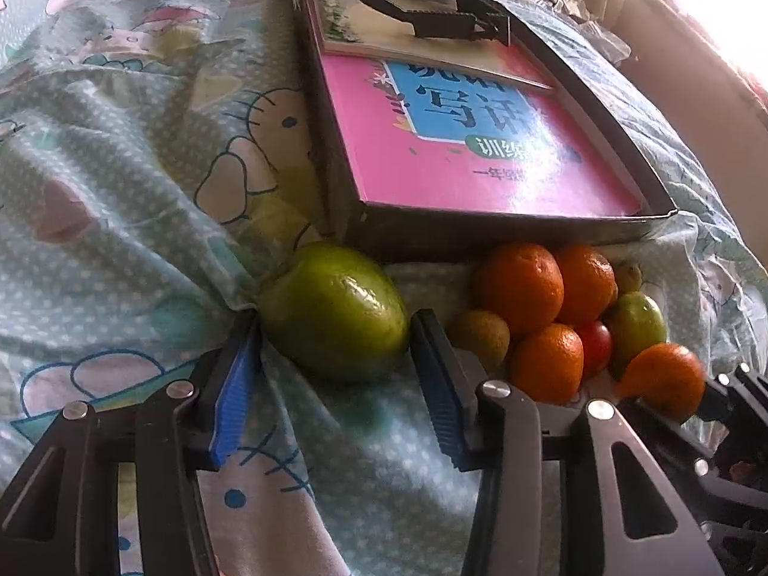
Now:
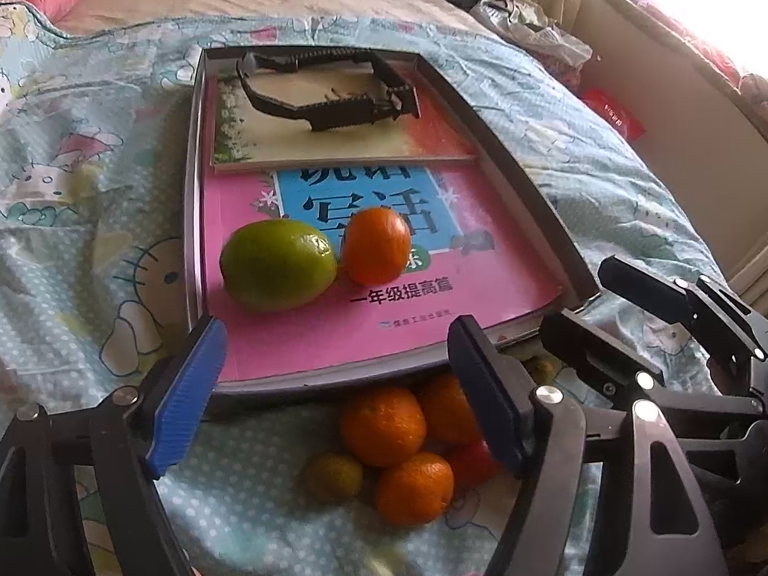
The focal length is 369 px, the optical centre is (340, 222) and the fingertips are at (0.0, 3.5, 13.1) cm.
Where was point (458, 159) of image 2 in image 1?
[542, 88]
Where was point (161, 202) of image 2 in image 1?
[274, 59]
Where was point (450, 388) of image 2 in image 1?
[584, 254]
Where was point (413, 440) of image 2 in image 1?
[559, 298]
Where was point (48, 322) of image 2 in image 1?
[132, 159]
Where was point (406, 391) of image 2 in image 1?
[546, 250]
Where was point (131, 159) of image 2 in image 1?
[236, 25]
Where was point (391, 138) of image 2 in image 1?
[485, 57]
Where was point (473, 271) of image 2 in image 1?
[568, 175]
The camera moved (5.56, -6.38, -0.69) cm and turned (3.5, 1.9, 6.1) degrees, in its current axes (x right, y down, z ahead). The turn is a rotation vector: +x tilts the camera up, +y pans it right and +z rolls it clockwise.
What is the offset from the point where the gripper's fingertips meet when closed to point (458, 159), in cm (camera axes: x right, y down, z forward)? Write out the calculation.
In image 1: (542, 88)
Lens distortion: too large to triangulate
Depth by eye ~ 28.3 cm
Right of the camera ~ 9.5 cm
Down from the camera ~ -5.1 cm
From the fingertips = (right, down, depth) - fingertips = (9.5, -5.1, 28.3) - (0.0, 3.5, 13.1) = (9.5, -8.6, 15.2) cm
If I closed now, would that point be between the fingertips? no
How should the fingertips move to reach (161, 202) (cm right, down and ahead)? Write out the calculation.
In image 1: (274, 59)
Lens distortion: too large to triangulate
Depth by eye ~ 20.4 cm
Right of the camera ~ -10.8 cm
Down from the camera ~ -1.2 cm
From the fingertips = (right, down, depth) - fingertips = (-10.8, -1.2, 20.4) - (0.0, 3.5, 13.1) = (-10.8, -4.7, 7.3) cm
If I closed now, would that point be between the fingertips? no
